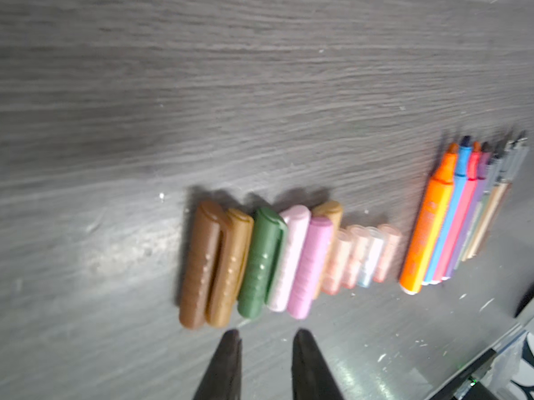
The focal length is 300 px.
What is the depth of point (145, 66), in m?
0.10
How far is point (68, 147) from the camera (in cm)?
9.7
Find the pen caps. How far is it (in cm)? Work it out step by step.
Pixel: (289, 256)
Edges: (281, 311), (296, 205)
Size in pixels = sqrt((296 - 281)^2 + (311 - 205)^2) = 107 px
True size ≈ 5.7 cm
Depth = focal length * true size / size in pixels = 300 * 5.7 / 107 = 16.0 cm
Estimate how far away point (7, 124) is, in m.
0.09
